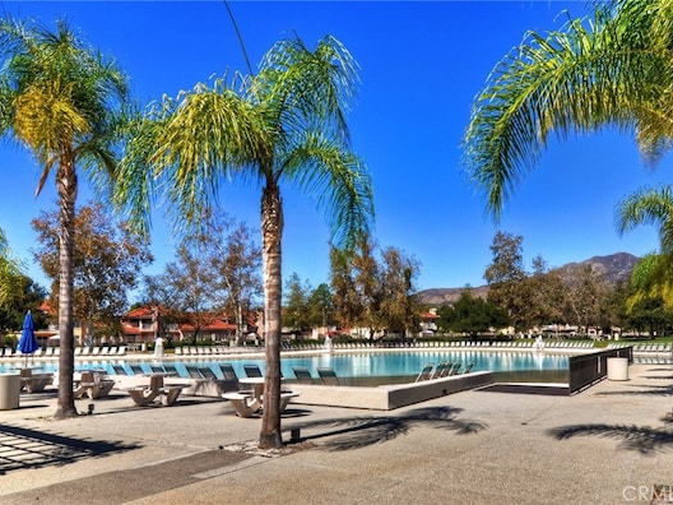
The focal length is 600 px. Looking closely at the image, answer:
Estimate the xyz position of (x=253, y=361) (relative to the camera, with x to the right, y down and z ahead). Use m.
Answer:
(-5.92, 7.74, 42.40)

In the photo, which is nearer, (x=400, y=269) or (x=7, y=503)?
(x=7, y=503)

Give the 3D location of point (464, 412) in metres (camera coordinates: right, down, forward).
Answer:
(2.59, 3.23, 11.98)

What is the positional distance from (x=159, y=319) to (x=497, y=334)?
1679 inches

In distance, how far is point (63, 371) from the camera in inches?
478

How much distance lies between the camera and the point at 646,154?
1226cm

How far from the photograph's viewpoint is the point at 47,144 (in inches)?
444

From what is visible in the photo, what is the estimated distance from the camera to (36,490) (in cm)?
646

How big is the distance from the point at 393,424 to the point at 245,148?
5647mm

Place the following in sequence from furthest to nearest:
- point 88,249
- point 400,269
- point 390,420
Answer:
point 400,269
point 88,249
point 390,420

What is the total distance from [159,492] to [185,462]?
4.79 feet

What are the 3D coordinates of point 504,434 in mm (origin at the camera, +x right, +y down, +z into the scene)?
(2678, 2902, 9465)

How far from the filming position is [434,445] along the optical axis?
8630 millimetres

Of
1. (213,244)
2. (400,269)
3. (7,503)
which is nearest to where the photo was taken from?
(7,503)

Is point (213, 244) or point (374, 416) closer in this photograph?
point (374, 416)

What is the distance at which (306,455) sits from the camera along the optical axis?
8.06m

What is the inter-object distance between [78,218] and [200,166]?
43.2m

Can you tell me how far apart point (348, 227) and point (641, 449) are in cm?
540

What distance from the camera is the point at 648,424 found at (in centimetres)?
1014

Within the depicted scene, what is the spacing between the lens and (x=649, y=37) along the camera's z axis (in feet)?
19.0

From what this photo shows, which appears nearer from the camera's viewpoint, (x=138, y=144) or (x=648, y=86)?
(x=648, y=86)

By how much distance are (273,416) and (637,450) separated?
5011mm

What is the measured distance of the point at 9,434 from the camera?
33.4 feet
